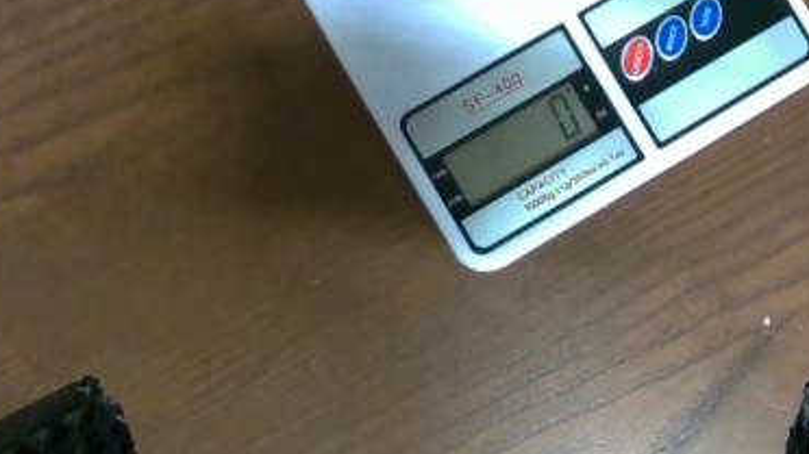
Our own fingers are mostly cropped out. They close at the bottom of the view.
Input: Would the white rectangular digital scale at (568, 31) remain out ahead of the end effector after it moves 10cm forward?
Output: yes
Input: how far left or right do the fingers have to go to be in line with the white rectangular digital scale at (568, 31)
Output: right 0.038m
